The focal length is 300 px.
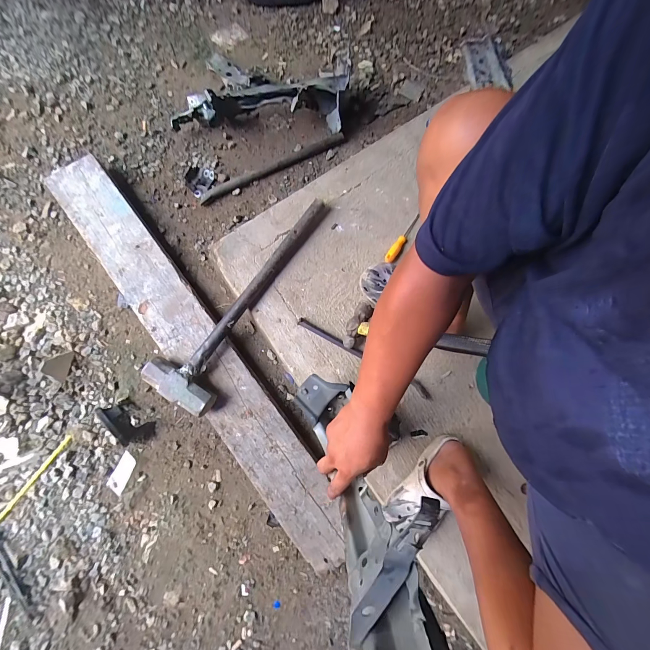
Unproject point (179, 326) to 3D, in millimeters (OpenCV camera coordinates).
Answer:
(-380, 4, 773)

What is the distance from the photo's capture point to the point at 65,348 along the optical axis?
819mm

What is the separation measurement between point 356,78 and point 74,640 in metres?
1.802

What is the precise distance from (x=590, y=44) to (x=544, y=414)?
25.9 cm

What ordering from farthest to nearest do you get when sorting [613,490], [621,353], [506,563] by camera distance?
1. [506,563]
2. [613,490]
3. [621,353]

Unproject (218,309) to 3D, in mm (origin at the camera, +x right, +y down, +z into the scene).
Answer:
(-301, -44, 832)

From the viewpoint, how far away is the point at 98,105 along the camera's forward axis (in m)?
0.955

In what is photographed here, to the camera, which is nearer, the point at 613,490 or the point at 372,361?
the point at 613,490

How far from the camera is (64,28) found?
100.3 centimetres

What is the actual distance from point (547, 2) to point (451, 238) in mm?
1732

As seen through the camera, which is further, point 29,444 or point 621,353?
point 29,444

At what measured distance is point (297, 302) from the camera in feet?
2.548

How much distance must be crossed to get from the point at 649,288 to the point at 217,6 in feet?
4.969

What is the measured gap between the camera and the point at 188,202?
89.3 cm

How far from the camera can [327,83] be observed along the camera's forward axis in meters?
0.861

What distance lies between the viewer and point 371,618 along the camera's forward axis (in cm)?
29.7

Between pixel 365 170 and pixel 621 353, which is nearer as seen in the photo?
pixel 621 353

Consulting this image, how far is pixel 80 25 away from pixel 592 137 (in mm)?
1573

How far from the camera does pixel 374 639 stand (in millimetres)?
303

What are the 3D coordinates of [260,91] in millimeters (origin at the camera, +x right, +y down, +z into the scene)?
(-185, -665, 842)

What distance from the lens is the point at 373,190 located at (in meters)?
0.855

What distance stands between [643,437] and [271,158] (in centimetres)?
102.2

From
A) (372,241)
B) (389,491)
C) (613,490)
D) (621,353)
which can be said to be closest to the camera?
(621,353)
